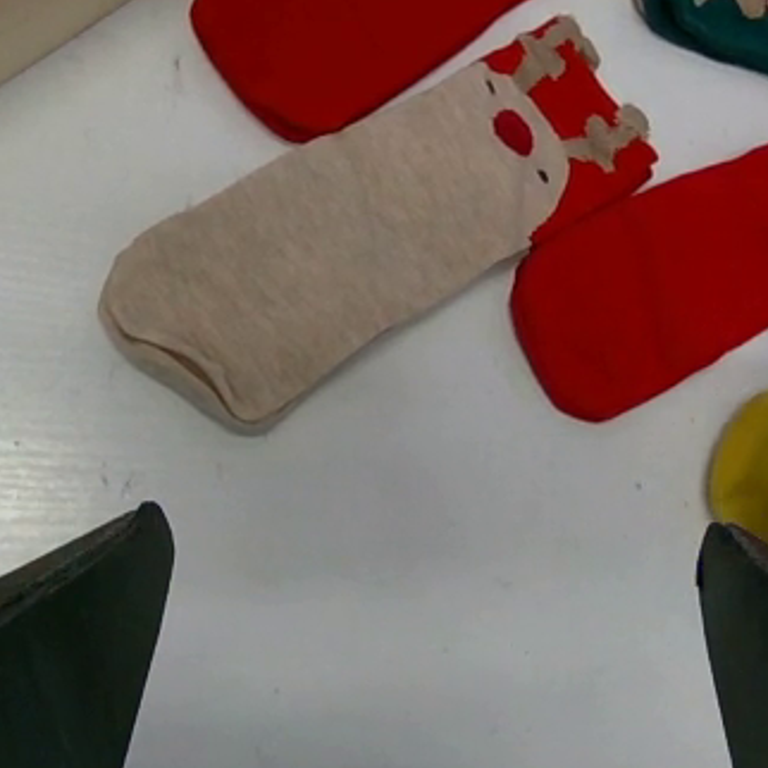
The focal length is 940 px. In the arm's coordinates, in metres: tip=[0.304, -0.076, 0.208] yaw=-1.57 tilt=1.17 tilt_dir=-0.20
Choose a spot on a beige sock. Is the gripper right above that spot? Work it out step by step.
Beige sock: pixel (249, 292)
Going straight down, the gripper lands at: (217, 604)
Offset right in the picture ≈ 0.000 m
Offset up in the picture ≈ 0.109 m
Picture right, in the arm's axes = (cos(yaw), sin(yaw)) = (cos(-1.57), sin(-1.57)) = (0.001, -1.000)
Picture up, in the arm's axes = (-sin(yaw), cos(yaw)) = (1.000, 0.001)
Move = offset right * picture right + offset up * picture up = 0.000 * (0.001, -1.000) + 0.109 * (1.000, 0.001) = (0.109, 0.000) m
Target = tip + move = (0.304, -0.076) + (0.109, 0.000) = (0.413, -0.076) m
Length of the move = sqrt(0.109^2 + 0.000^2) = 0.109 m
Lined up (within 0.02 m)? 0.109 >= 0.02, so no
